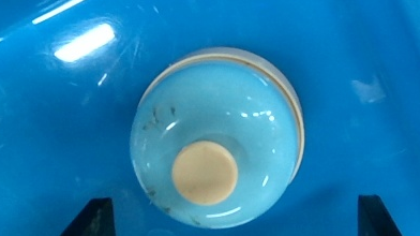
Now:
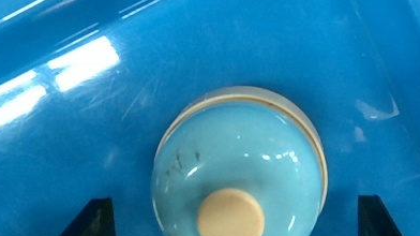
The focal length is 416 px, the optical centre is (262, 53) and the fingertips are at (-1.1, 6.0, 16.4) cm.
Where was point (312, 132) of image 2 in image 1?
[291, 95]
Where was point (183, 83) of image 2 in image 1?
[164, 44]
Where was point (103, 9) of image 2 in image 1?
out of view
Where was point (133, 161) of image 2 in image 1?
[118, 129]
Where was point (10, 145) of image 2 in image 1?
[1, 119]
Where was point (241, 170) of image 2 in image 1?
[216, 125]
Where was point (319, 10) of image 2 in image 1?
out of view
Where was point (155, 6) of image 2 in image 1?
out of view
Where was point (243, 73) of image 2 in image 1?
[225, 35]
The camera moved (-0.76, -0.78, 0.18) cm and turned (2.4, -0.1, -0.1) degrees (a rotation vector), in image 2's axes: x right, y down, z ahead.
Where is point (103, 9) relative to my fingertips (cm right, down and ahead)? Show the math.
Same point in image 1: out of view, so can't triangulate
Depth by eye ≈ 14.7 cm
Right of the camera = (x - centre x) · depth / focal length = (103 - 262) · 14.7 / 416 = -5.6 cm
Down from the camera = (y - centre y) · depth / focal length = (9 - 53) · 14.7 / 416 = -1.6 cm
Offset = (right, down, depth) - fingertips = (-5.6, -1.6, 14.7) - (-1.1, 6.0, 16.4) = (-4.5, -7.6, -1.7) cm
Would closing now pinch that exact spot? no
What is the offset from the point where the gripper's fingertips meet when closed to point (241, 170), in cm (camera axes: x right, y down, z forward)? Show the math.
Same point in image 1: (216, 125)
Lens distortion: small
With the camera's turn undone = (216, 125) rotated by (-2.4, 0.1, 0.1) degrees = (216, 143)
Disparity in y = 143 - 170 = -27 px
Pixels from centre = 143 - 53 = 90 px
Depth = (focal length · move down - pixels from centre · move ahead) / disparity = (416 · (-0.78) - 90 · 0.18) / (-27) = (-324.48 - 16.2) / (-27) = -340.68 / (-27) = 12.6 cm
Right of the camera = (x - centre x) · depth / focal length = (241 - 262) · 12.6 / 416 = -0.6 cm
Down from the camera = (y - centre y) · depth / focal length = (170 - 53) · 12.6 / 416 = 3.5 cm
Offset = (right, down, depth) - fingertips = (-0.6, 3.5, 12.6) - (-1.1, 6.0, 16.4) = (0.5, -2.5, -3.8) cm
Would closing now pinch that exact spot? no
